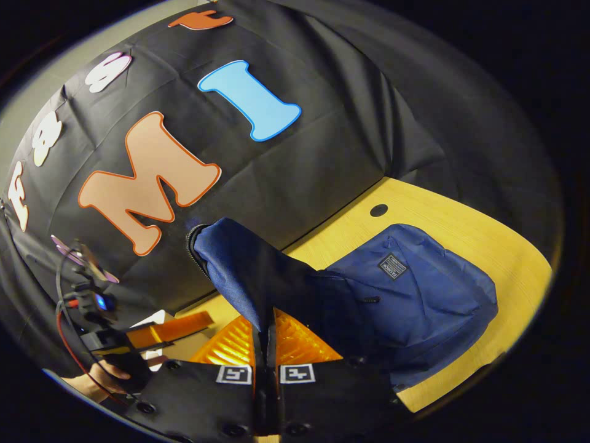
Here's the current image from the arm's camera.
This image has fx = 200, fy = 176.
Operator: Compute the depth difference, the point at (164, 144) minus the point at (303, 347). [inches]
Robot: Approximately 11.8 inches.
Operator: please estimate depth for the point at (181, 256)
[inches]
Robot: Approximately 19.7 inches.
Operator: I need the depth offset of the point at (406, 173) relative to the point at (177, 197), please. [inches]
Robot: Approximately 6.6 inches.
Operator: Give the depth of the point at (278, 140) relative to the camera. [inches]
Robot: Approximately 18.8 inches.
Operator: How much is the distance from the point at (406, 173) to the point at (246, 125) (inches)?
Robot: Approximately 21.8 inches.
